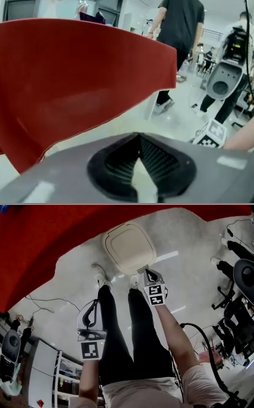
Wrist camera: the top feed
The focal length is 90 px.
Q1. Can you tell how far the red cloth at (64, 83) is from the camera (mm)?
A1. Approximately 169 millimetres.

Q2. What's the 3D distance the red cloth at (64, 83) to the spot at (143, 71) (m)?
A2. Approximately 0.263 metres.

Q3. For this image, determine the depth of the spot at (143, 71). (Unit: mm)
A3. Approximately 327 millimetres.

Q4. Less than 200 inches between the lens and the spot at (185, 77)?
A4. Yes.

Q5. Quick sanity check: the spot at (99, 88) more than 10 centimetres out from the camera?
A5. Yes.

